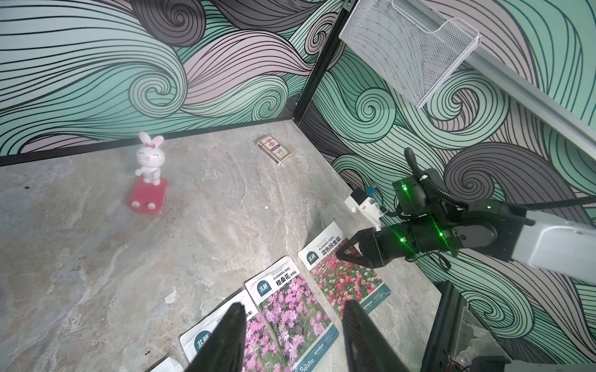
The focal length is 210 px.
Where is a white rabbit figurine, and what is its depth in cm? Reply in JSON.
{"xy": [150, 155], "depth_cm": 35.2}
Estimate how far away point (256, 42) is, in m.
0.502
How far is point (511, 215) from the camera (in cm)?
26.9
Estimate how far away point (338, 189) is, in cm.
65.5
